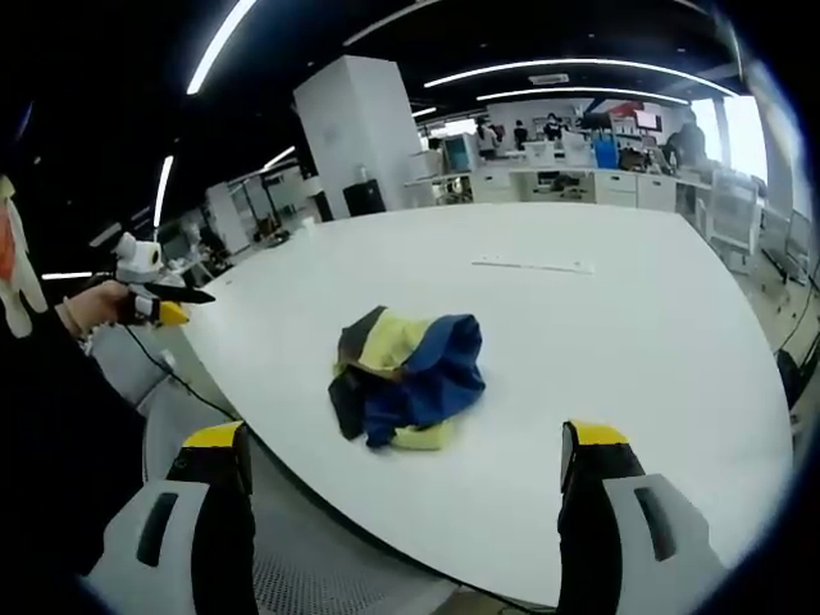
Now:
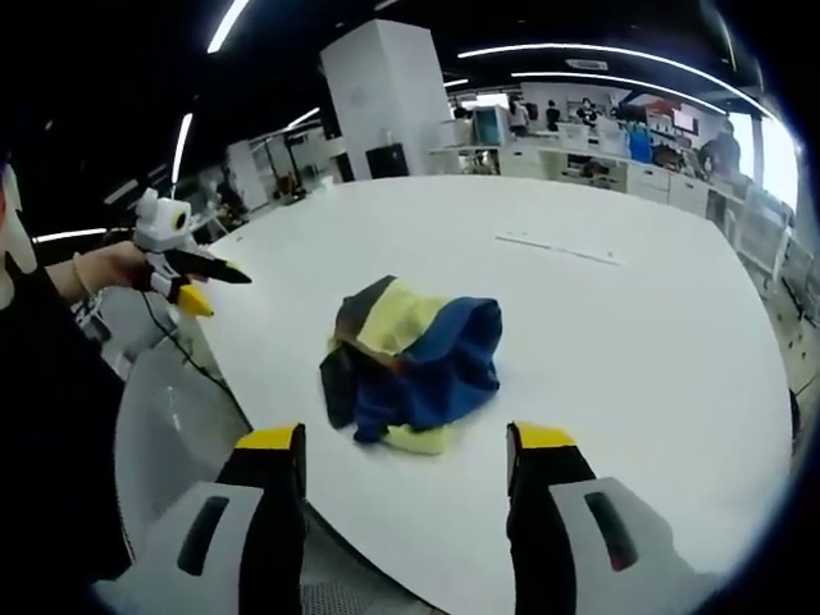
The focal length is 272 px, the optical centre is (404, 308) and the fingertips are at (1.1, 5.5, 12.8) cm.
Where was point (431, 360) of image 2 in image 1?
[424, 370]
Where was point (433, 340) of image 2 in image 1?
[424, 353]
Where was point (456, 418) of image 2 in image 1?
[452, 414]
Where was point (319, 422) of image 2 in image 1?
[333, 435]
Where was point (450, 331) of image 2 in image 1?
[437, 344]
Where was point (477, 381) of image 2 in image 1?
[464, 382]
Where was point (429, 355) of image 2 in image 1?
[422, 365]
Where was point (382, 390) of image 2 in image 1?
[386, 400]
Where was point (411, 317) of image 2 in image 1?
[404, 337]
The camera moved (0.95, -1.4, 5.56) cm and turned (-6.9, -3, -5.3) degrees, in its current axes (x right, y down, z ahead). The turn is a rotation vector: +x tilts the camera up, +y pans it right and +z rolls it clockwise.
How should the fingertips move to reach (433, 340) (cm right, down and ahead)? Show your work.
Same point in image 1: (424, 353)
Lens distortion: small
With the camera's turn undone = (424, 353) rotated by (6.9, 3, 5.3) degrees = (435, 322)
Disparity in y = 322 − 340 = -18 px
Pixels from centre = 322 − 308 = 14 px
Depth = (focal length × move down − pixels from centre × move ahead) ÷ disparity = (272 × (-1.4) − 14 × 5.56) ÷ (-18) = (-380.8 − 77.84) ÷ (-18) = -458.64 ÷ (-18) = 25.5 cm
Right of the camera = (x − centre x) × depth ÷ focal length = (433 − 404) × 25.5 ÷ 272 = 2.7 cm
Down from the camera = (y − centre y) × depth ÷ focal length = (340 − 308) × 25.5 ÷ 272 = 3.0 cm
From the fingertips = (right, down, depth) − fingertips = (2.7, 3.0, 25.5) − (1.1, 5.5, 12.8) = (1.6, -2.5, 12.7) cm
If I closed now, would that point be between the fingertips? no
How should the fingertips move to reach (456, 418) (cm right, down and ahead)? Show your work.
Same point in image 1: (452, 414)
Lens distortion: small
With the camera's turn undone = (452, 414) rotated by (6.9, 3, 5.3) degrees = (456, 383)
Disparity in y = 383 − 418 = -35 px
Pixels from centre = 383 − 308 = 75 px
Depth = (focal length × move down − pixels from centre × move ahead) ÷ disparity = (272 × (-1.4) − 75 × 5.56) ÷ (-35) = (-380.8 − 417) ÷ (-35) = -797.8 ÷ (-35) = 22.8 cm
Right of the camera ≈ 4.7 cm
Down from the camera ≈ 9.9 cm
From the fingertips = (right, down, depth) − fingertips = (4.7, 9.9, 22.8) − (1.1, 5.5, 12.8) = (3.6, 4.4, 10.0) cm
If I closed now, would that point be between the fingertips? no
